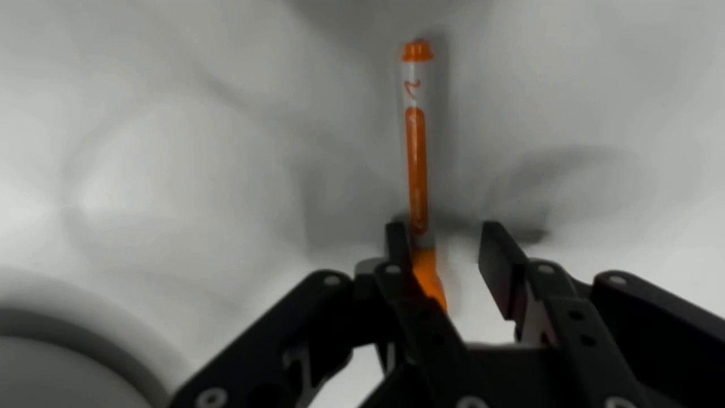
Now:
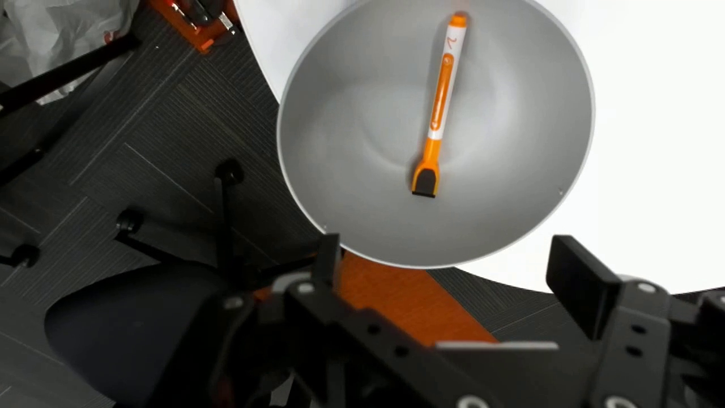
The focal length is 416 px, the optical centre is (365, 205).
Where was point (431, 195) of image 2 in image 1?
out of view
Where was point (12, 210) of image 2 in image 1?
out of view
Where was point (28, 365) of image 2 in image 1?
out of view
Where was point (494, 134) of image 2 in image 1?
out of view
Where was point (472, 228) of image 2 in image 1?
out of view
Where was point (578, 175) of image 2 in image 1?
out of view
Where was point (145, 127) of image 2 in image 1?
out of view
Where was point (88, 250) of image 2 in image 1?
out of view
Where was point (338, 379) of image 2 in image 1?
on the gripper
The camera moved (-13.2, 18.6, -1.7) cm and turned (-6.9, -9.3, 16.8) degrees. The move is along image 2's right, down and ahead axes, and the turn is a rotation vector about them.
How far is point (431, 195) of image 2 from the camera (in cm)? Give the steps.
Match in image 1: out of view, so can't triangulate
Depth by eye ≈ 30.2 cm
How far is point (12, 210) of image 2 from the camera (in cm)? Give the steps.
Match in image 1: out of view, so can't triangulate
Depth by eye ≈ 135.3 cm
